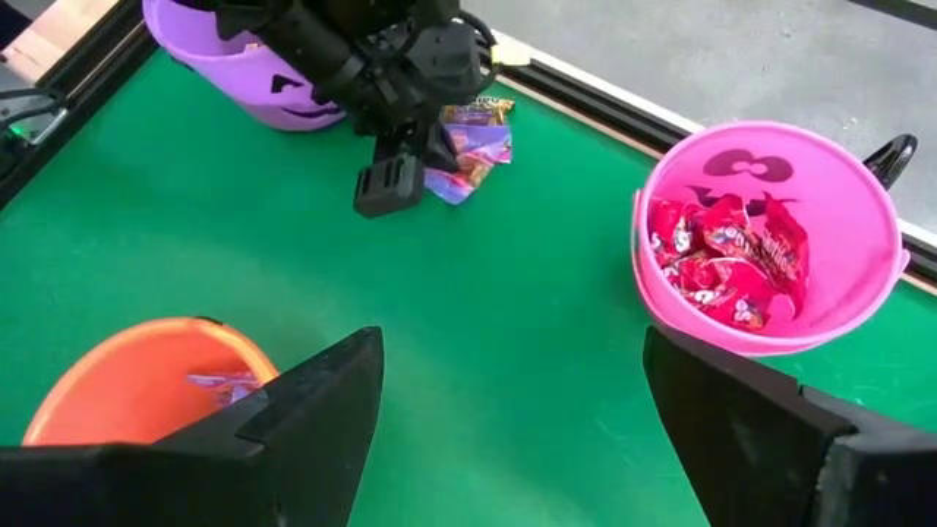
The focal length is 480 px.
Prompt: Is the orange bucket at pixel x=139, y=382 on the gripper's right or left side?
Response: Easy: left.

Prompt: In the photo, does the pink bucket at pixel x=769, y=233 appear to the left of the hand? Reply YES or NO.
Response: NO

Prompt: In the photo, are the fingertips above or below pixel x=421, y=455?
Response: In the photo, the fingertips are above pixel x=421, y=455.

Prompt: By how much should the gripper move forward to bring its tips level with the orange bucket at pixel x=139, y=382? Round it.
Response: Roughly 18cm.

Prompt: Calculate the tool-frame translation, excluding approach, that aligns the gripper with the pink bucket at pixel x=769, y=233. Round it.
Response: The gripper should go 21cm right and 5cm down.

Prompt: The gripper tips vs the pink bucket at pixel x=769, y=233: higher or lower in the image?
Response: In the image, the gripper tips appear lower than the pink bucket at pixel x=769, y=233.

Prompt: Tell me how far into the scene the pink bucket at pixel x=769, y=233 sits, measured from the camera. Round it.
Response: The depth is 35cm.

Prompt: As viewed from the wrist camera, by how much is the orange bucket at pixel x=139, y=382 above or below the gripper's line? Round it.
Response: It's 13cm down.

